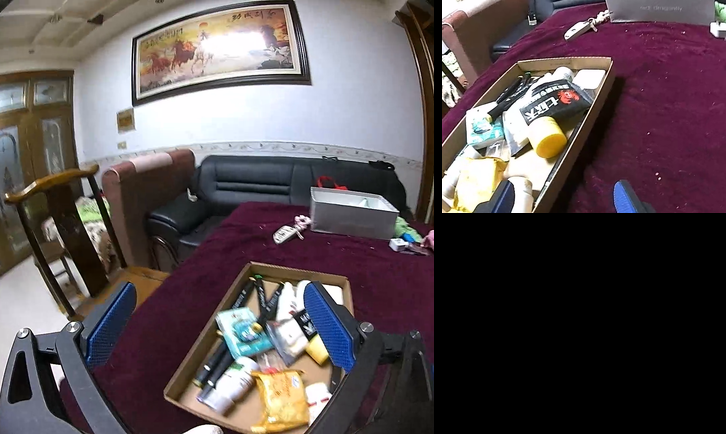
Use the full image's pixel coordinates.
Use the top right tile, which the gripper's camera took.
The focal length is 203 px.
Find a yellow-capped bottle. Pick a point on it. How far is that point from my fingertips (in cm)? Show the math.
Where the fingertips would meet: pixel (565, 191), depth ≈ 12.9 cm
Yellow-capped bottle: pixel (545, 136), depth ≈ 22.7 cm
Ahead = object depth - fingertip depth = 22.7 - 12.9 = 9.8 cm
Right of the fingertips ≈ -2.1 cm
Down from the fingertips ≈ -3.5 cm
Total distance = √(ahead² + right² + down²) = √(9.8² + (-2.1)² + (-3.5)²) = 10.6 cm
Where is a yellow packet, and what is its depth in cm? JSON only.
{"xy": [479, 183], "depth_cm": 20.5}
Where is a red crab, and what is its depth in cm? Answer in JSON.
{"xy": [555, 105], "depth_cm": 25.5}
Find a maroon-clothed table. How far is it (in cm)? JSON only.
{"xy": [720, 122], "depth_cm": 20.6}
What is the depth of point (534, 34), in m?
0.546
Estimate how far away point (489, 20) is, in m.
1.203
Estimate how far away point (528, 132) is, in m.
0.248
